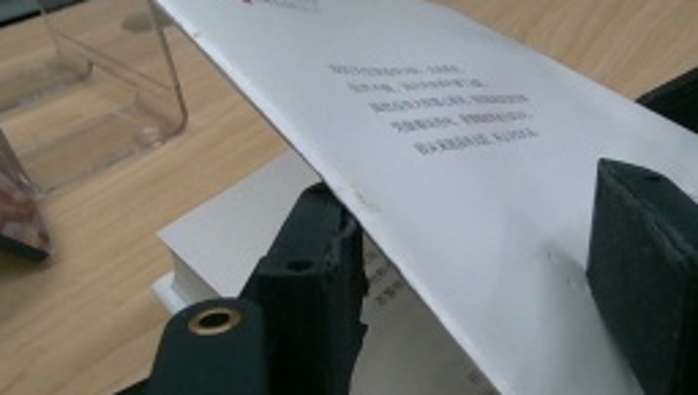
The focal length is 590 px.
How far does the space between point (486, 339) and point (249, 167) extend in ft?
0.746

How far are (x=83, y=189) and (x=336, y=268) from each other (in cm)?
24.8

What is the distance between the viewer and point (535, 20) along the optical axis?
0.394 m

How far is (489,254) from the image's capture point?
85mm

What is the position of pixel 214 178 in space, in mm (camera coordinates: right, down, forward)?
(-61, -9, 283)

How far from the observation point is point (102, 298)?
9.07 inches

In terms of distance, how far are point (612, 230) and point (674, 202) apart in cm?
1.0

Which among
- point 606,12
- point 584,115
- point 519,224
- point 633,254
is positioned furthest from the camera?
point 606,12

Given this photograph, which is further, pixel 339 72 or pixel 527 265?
pixel 339 72

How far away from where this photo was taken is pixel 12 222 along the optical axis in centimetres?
23.9

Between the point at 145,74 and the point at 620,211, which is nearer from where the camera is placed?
the point at 620,211

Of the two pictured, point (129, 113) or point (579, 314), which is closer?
point (579, 314)

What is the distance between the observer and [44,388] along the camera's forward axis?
7.92 inches

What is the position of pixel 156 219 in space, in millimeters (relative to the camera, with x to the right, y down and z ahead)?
(-81, 9, 265)

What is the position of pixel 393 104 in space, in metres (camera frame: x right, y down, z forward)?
(0.008, -0.017, 0.106)

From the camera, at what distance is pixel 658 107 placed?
206 millimetres

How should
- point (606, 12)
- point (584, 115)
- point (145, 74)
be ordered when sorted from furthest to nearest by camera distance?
1. point (606, 12)
2. point (145, 74)
3. point (584, 115)

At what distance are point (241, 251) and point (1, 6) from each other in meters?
1.839

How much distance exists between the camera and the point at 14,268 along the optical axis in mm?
250

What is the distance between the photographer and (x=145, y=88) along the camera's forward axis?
324 mm

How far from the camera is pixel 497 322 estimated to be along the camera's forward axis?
0.076m

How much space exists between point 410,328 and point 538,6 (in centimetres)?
33.3

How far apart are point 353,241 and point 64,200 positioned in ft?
0.792
